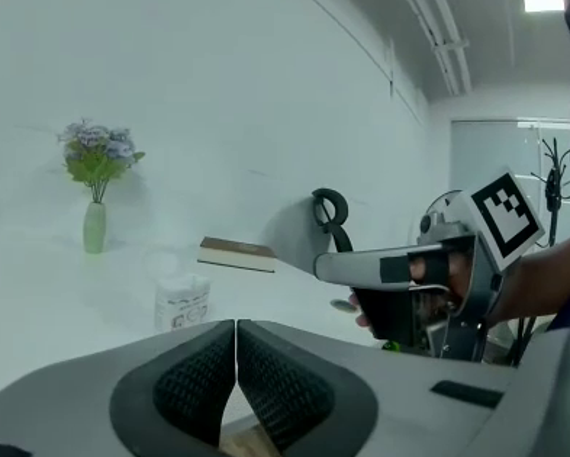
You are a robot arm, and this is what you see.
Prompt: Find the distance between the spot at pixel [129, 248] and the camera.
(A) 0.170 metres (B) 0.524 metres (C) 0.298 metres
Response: (B)

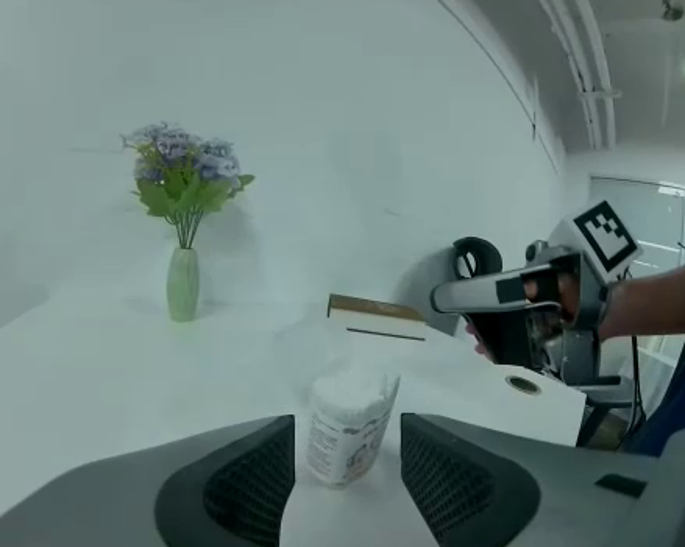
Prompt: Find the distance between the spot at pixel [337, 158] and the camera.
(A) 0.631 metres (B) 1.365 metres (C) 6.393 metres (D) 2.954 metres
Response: (A)

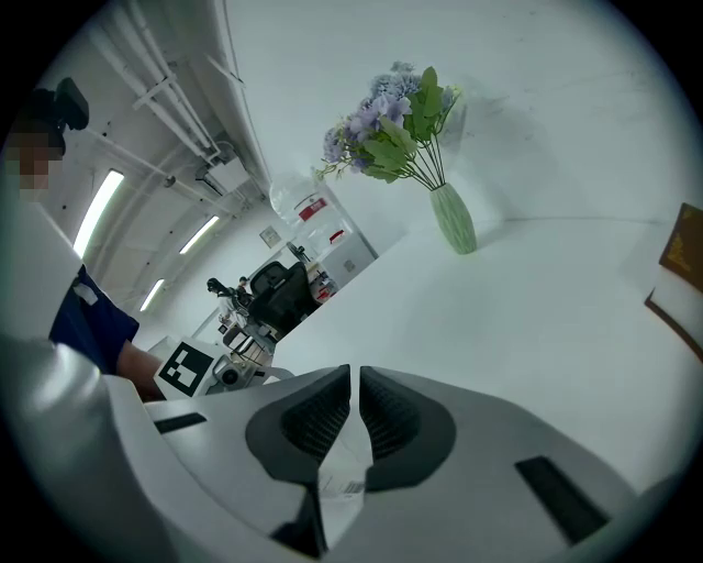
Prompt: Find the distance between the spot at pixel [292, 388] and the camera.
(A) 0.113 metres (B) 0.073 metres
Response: (B)

